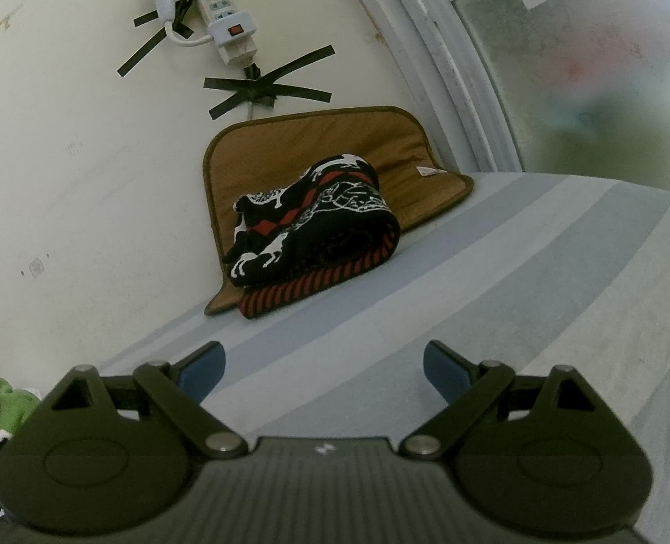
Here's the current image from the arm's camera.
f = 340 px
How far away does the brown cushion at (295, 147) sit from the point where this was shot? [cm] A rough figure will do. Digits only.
42
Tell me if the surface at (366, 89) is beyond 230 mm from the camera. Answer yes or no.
yes
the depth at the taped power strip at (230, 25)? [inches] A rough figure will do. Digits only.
14
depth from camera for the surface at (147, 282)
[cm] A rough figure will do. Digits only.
44
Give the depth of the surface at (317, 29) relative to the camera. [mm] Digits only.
436
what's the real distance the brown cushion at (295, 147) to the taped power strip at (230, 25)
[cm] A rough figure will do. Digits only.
22
